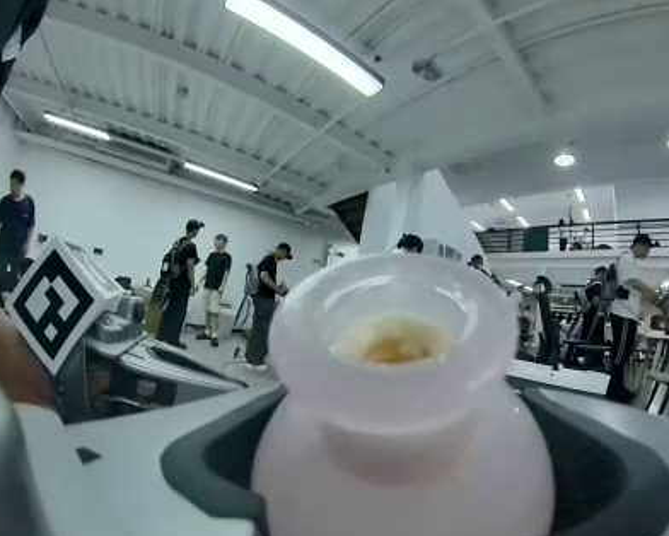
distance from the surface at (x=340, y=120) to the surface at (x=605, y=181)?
650cm

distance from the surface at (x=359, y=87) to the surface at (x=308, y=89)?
78cm

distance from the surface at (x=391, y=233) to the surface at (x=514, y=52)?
199cm

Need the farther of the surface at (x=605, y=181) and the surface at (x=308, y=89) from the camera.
The surface at (x=605, y=181)

